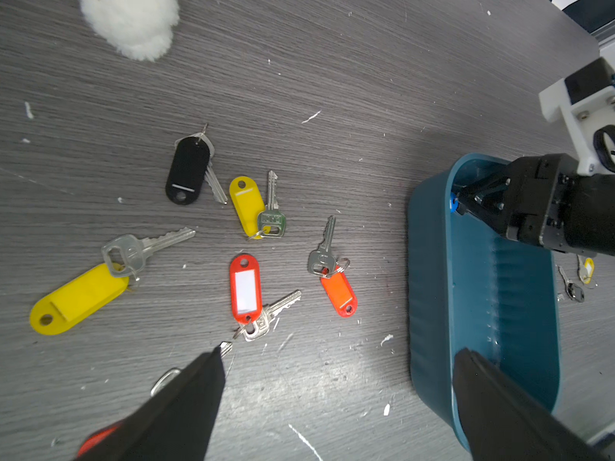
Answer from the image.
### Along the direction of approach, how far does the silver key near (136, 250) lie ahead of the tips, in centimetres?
8.5 centimetres.

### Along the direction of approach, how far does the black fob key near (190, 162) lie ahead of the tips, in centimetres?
12.6 centimetres.

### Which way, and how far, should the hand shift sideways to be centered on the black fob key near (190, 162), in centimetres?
10.5 centimetres to the left.

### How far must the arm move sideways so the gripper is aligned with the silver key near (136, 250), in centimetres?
13.2 centimetres to the left.

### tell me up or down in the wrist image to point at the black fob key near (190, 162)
Up.

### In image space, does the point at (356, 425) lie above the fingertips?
No.

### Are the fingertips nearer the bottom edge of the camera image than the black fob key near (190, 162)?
Yes.

